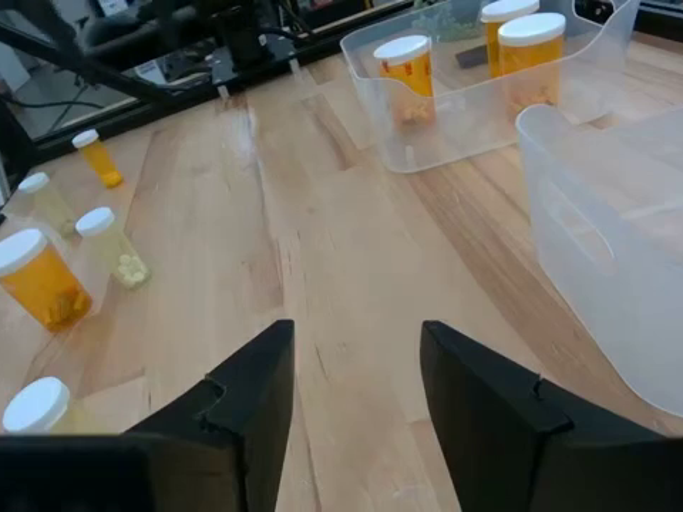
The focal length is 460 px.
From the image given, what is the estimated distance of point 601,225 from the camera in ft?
0.56

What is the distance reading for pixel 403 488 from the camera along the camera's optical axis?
0.612ft

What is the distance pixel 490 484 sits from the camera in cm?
7.5

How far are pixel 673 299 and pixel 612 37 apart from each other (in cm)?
25.1

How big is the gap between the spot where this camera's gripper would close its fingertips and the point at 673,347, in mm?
123

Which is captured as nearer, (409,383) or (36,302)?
(409,383)

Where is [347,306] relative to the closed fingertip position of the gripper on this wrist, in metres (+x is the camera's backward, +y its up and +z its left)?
(-0.164, -0.011, 0.002)

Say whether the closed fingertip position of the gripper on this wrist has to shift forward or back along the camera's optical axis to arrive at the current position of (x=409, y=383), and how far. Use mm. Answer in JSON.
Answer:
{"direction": "forward", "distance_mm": 114}

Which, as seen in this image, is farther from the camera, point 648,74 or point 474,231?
point 648,74

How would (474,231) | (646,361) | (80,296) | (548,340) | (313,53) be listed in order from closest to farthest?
(646,361), (548,340), (474,231), (80,296), (313,53)

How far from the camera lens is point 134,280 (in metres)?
0.35

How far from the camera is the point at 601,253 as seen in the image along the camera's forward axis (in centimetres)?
18.5

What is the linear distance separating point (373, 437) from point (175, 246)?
24.7 centimetres

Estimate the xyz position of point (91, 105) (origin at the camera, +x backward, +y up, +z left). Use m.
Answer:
(-0.736, 0.247, 0.411)

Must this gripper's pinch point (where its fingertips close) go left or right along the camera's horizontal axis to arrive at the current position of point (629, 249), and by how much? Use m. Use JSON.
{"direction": "right", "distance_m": 0.090}

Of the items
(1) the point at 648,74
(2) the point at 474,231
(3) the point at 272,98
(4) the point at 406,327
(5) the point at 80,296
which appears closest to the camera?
(4) the point at 406,327

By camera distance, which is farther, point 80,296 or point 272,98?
point 272,98

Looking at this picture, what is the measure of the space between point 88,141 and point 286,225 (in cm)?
29.4

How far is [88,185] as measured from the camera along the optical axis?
540mm

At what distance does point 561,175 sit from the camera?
0.623 ft

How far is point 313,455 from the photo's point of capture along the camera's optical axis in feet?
0.68

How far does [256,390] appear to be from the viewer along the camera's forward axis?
0.07m

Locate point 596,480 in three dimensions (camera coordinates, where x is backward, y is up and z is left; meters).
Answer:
(-0.052, -0.025, -0.028)

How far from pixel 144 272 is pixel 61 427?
0.17 meters

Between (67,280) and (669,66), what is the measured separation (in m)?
0.50

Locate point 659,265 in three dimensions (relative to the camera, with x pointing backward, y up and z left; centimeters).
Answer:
(-14.7, -0.3, -9.8)
